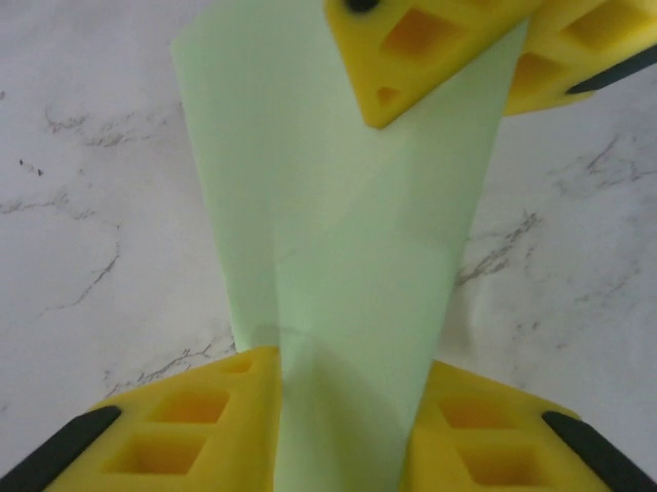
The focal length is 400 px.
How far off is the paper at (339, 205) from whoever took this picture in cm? 8.4
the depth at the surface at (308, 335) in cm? 8.8
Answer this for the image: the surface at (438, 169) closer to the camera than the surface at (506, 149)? Yes.
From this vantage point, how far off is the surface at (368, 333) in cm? 7.6
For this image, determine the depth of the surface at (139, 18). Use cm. 15.5
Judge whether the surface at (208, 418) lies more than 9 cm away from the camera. No.
